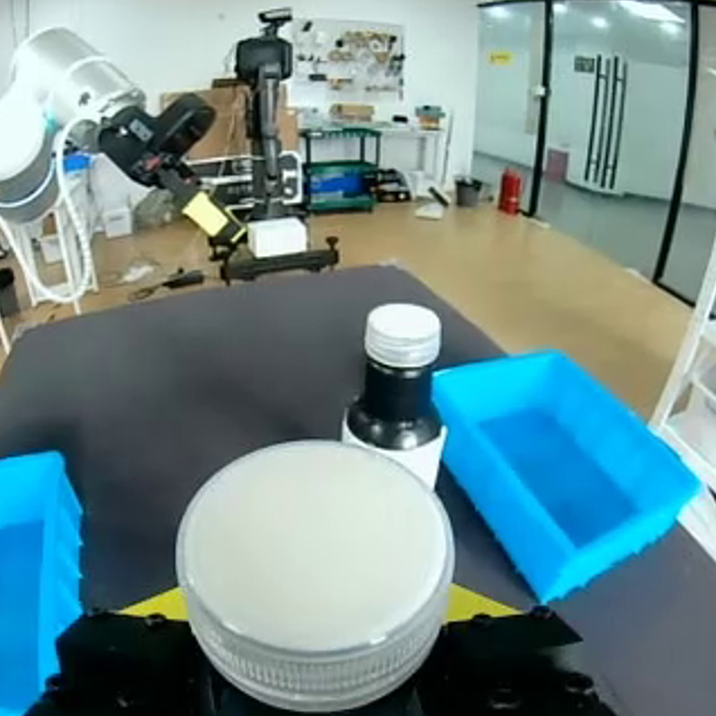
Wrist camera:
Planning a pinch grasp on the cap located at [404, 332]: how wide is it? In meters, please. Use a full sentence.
To grasp the cap located at [404, 332], the gripper must open about 0.039 meters.
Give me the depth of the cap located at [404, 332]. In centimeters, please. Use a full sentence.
The cap located at [404, 332] lies at roughly 24.3 centimeters from the camera.
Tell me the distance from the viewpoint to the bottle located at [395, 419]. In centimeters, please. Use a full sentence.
In this image, the depth of the bottle located at [395, 419] is roughly 27.0 centimeters.
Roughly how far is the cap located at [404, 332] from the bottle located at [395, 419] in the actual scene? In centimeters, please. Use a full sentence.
Between the cap located at [404, 332] and the bottle located at [395, 419], the distance is 5.4 centimeters.
